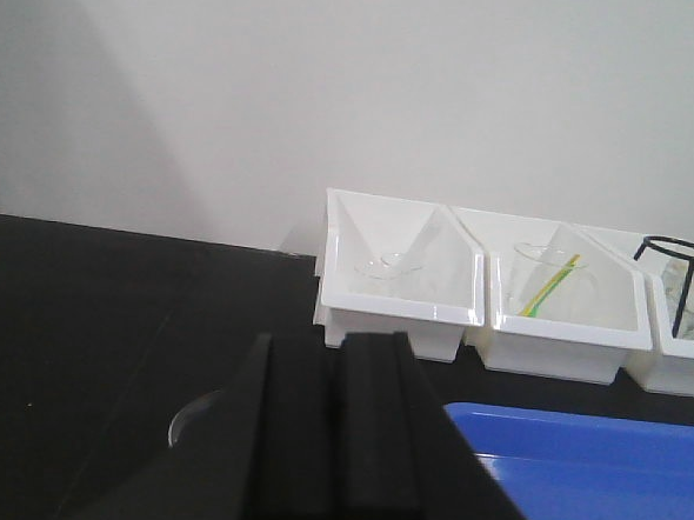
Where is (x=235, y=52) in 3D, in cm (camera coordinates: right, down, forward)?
(-14.2, -26.4, 72.1)

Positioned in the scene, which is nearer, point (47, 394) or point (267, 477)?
point (267, 477)

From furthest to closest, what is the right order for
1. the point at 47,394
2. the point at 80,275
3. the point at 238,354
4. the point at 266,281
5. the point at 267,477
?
the point at 266,281 → the point at 80,275 → the point at 238,354 → the point at 47,394 → the point at 267,477

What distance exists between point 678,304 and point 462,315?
0.248m

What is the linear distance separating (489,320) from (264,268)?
30.7cm

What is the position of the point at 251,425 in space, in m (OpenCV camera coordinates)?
(-0.014, 0.024, 0.084)

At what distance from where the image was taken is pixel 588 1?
0.717 m

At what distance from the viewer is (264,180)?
777 millimetres

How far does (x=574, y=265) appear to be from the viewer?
23.61 inches

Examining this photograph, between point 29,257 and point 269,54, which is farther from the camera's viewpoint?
point 269,54

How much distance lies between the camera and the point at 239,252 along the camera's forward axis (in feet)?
2.546

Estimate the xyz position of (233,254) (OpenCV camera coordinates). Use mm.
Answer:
(-152, -7, 768)

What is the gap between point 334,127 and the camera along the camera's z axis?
75.7 cm

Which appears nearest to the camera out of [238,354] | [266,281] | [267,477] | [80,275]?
[267,477]

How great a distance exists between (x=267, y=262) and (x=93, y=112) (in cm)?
30.0

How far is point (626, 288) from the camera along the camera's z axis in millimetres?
580

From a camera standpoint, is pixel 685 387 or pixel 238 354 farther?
pixel 685 387

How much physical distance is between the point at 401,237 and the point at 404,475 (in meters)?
0.675

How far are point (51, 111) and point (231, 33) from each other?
0.257 meters

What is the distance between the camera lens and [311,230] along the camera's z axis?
80.2 cm

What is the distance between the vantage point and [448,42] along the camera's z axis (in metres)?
0.727

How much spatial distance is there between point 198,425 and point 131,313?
0.523 metres

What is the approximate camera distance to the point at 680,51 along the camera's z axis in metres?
0.742
